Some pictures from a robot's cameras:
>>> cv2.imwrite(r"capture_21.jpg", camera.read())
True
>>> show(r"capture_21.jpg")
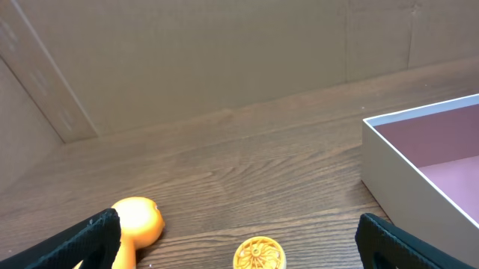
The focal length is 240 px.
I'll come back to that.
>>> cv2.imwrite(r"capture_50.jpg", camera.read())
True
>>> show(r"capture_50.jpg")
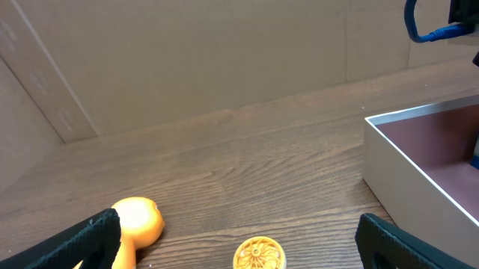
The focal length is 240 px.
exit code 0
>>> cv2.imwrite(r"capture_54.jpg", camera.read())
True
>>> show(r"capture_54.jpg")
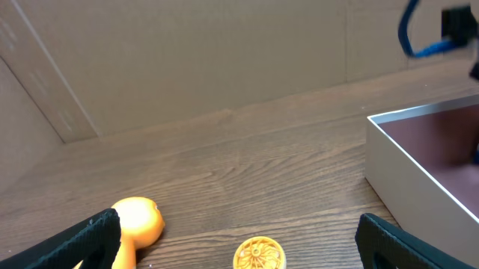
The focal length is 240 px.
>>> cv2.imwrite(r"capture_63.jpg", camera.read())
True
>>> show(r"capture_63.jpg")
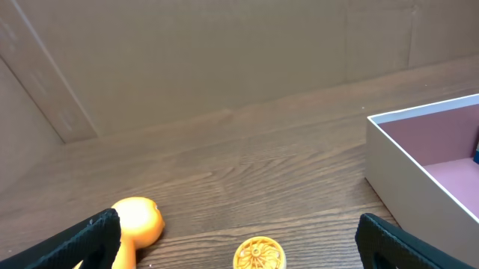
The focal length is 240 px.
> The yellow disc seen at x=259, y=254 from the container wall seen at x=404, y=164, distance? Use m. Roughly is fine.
0.16
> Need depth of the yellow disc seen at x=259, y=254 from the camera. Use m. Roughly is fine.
0.24
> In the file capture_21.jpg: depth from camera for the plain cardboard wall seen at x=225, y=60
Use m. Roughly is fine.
0.56
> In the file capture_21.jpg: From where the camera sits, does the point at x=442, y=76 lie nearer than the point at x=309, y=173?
No
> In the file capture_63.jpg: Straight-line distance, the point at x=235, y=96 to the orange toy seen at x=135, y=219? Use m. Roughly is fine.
0.39
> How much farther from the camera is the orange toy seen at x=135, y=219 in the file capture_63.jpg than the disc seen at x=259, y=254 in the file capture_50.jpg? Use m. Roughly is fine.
0.04
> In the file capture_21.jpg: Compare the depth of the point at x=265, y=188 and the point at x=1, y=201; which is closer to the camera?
point at x=265, y=188
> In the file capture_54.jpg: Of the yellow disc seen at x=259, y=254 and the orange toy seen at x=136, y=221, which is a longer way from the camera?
orange toy
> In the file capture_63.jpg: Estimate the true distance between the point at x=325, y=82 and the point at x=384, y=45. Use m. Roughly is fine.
0.15
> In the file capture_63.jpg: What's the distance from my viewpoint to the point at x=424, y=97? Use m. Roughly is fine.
0.46
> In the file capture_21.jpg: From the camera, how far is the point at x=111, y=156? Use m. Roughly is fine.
0.54
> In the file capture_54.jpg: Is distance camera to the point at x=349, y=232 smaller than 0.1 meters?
No
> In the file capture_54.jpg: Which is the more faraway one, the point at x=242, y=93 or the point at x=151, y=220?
point at x=242, y=93
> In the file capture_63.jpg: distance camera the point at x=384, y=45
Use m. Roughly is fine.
0.55
